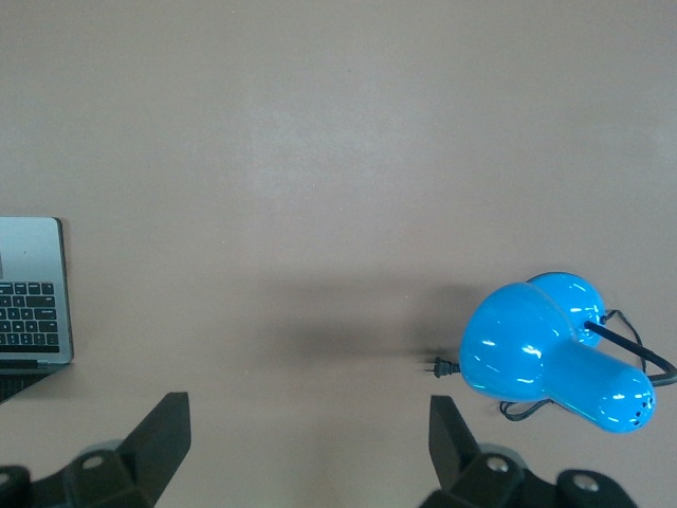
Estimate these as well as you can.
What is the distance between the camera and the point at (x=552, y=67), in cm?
That's 53.8 cm.
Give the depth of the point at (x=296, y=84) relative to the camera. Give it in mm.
Depth: 542 mm.
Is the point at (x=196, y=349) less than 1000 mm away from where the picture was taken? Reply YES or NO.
YES
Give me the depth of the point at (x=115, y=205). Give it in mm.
I'd estimate 565 mm.
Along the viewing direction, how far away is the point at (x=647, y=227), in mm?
I'd estimate 566 mm.
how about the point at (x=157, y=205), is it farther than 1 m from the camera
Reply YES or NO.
NO
